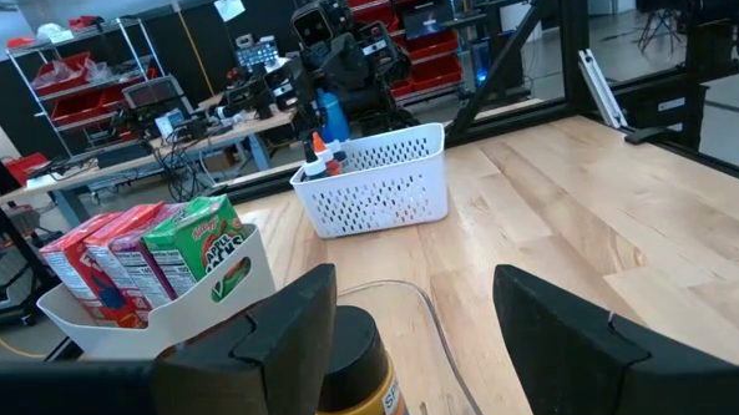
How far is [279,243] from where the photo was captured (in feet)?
1.87

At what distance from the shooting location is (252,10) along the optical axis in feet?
15.32

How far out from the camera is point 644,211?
1.321ft

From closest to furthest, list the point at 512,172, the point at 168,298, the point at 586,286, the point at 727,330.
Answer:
the point at 727,330
the point at 586,286
the point at 168,298
the point at 512,172

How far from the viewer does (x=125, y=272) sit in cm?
39.1

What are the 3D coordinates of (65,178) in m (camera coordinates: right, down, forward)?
(-1.609, -0.151, 2.166)

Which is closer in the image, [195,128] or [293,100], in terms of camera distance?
[293,100]

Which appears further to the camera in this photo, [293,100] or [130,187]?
[130,187]

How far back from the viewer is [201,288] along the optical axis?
0.34 metres

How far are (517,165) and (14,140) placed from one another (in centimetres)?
610.5

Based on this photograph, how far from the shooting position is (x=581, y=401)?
6.7 centimetres

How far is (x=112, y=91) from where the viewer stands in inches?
188.66

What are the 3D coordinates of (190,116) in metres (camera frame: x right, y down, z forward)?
(-1.020, -0.517, 2.327)

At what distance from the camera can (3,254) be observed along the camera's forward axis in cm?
259.9

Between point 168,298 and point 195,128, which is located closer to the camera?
point 168,298

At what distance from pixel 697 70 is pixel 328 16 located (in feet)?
2.15

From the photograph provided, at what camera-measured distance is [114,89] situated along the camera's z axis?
478.5cm

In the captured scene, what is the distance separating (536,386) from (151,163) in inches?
95.01

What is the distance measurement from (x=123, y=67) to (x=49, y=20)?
2.748 feet

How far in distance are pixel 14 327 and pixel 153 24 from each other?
347.1cm

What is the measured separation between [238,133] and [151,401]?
2160mm

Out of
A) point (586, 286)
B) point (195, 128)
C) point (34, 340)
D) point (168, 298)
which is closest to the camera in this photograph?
point (586, 286)

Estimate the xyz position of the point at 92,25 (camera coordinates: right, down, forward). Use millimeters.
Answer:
(-3043, -2002, 4527)
